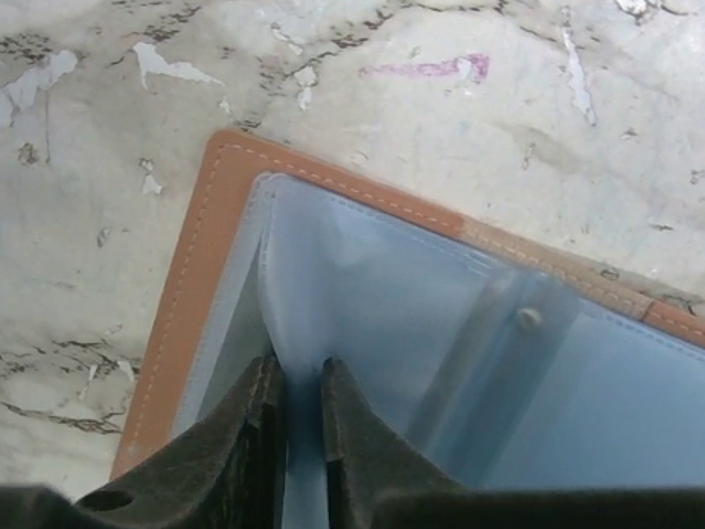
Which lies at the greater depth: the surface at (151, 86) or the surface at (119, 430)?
The surface at (119, 430).

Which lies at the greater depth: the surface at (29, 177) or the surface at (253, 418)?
The surface at (29, 177).

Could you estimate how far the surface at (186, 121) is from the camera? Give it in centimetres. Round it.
Around 15 cm.

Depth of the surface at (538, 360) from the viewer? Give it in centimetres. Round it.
Around 15 cm.

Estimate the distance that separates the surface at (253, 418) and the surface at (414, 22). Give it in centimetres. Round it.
Around 9 cm.

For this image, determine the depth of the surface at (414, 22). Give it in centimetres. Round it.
Around 14 cm.

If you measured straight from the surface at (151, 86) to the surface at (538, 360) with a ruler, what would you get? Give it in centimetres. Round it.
Around 11 cm.

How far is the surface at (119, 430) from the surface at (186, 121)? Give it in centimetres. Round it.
Around 9 cm.

